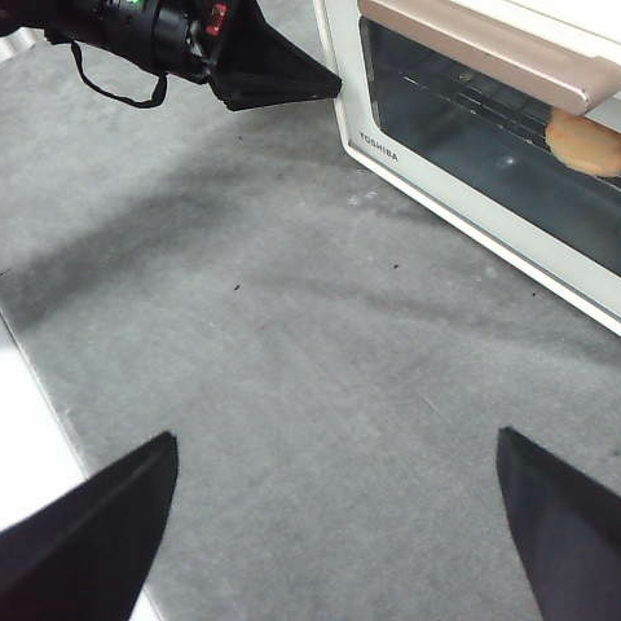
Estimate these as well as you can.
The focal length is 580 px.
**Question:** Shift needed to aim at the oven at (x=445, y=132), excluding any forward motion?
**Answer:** 87 millimeters to the right, then 35 millimeters up

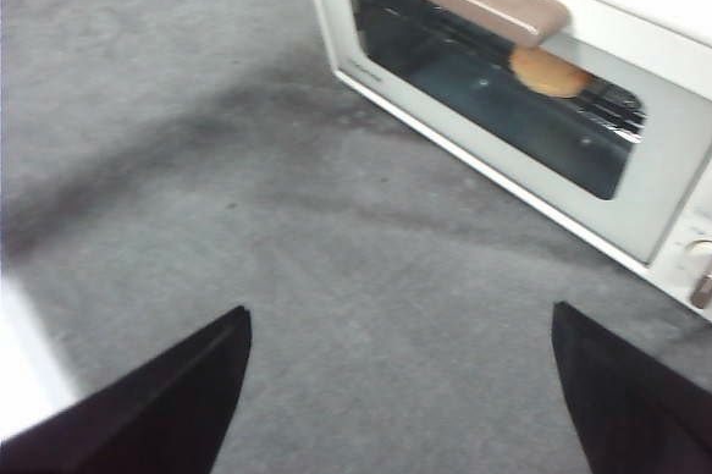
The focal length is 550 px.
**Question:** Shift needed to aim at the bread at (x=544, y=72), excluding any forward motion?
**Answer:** 83 millimeters to the right, then 20 millimeters up

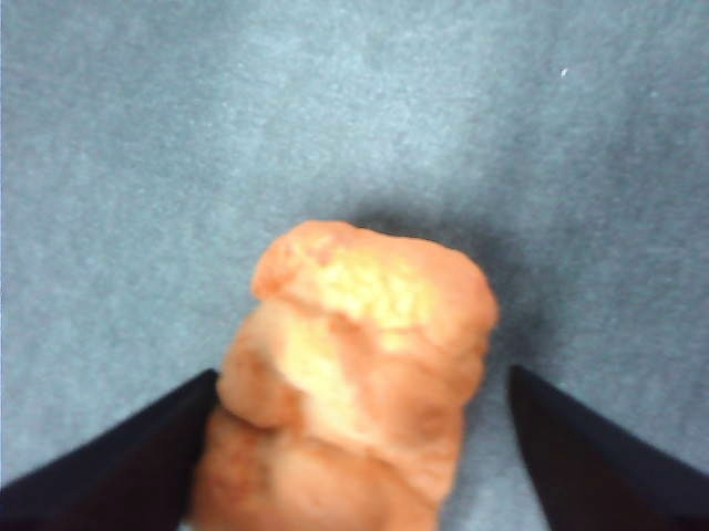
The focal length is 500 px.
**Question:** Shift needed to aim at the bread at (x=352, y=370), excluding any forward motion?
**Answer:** 3 millimeters to the left, then 17 millimeters up

